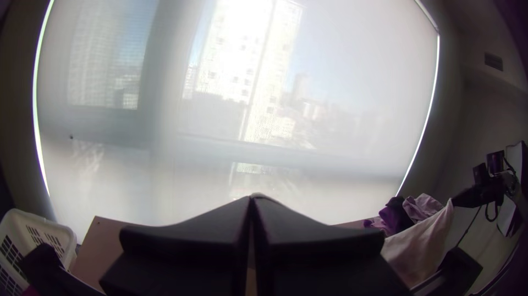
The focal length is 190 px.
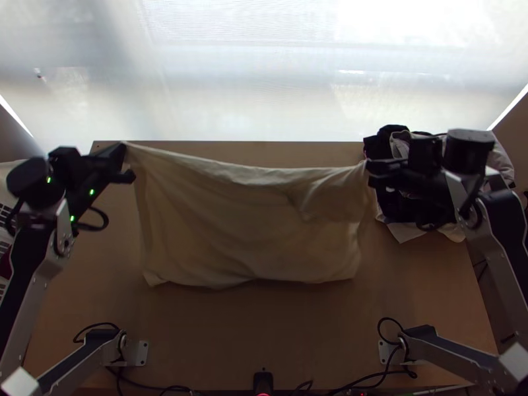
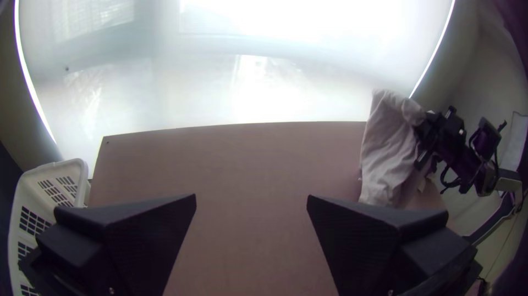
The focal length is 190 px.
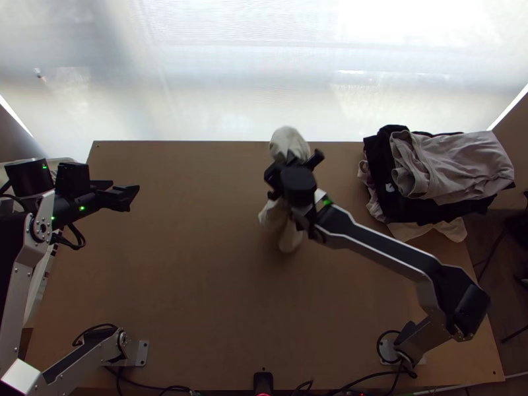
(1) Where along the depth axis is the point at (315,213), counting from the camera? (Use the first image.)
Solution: 756 mm
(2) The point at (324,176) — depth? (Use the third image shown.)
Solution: 465 mm
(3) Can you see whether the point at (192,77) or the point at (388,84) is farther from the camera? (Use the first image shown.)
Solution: the point at (388,84)
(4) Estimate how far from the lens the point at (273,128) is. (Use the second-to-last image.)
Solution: 553 mm
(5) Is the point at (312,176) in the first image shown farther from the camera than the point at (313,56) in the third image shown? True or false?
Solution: true
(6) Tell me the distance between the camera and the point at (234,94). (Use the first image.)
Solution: 510 mm
